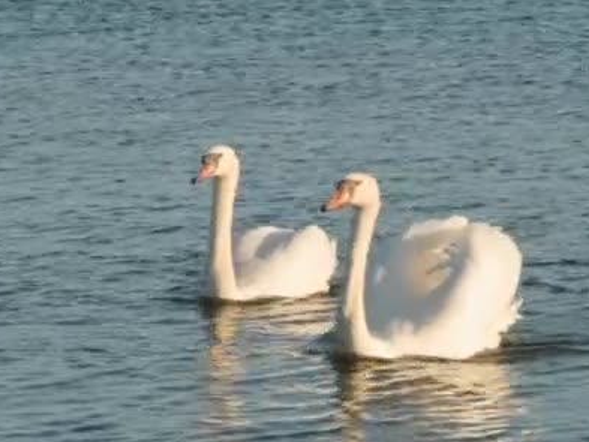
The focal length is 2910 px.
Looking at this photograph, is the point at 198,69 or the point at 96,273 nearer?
the point at 96,273

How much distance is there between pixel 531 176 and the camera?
25.7 m

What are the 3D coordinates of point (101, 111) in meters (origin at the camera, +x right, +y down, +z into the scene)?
(-2.07, -1.17, 31.13)

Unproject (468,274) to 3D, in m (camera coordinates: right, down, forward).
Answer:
(1.17, 0.36, 19.52)

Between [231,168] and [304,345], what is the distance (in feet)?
9.00

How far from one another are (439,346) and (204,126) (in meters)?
10.9

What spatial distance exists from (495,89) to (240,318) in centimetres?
1139

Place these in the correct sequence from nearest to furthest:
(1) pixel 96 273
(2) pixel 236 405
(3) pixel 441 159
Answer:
(2) pixel 236 405 < (1) pixel 96 273 < (3) pixel 441 159

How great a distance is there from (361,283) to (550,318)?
4.76ft

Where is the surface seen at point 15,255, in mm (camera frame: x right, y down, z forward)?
(-2171, 268, 22679)

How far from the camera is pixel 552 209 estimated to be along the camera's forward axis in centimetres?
2402

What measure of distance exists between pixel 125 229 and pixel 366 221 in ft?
14.8

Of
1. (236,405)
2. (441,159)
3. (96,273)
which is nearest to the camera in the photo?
(236,405)

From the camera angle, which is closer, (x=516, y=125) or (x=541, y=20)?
(x=516, y=125)

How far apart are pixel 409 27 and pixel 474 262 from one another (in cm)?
1876

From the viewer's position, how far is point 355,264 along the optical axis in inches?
763

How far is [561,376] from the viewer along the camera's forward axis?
59.8 ft

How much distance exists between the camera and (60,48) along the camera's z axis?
37.0 meters

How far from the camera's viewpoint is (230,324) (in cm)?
2067

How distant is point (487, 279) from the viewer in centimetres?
1942

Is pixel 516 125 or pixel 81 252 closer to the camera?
pixel 81 252

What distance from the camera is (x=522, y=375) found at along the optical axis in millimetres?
18448

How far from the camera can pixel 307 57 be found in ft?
115
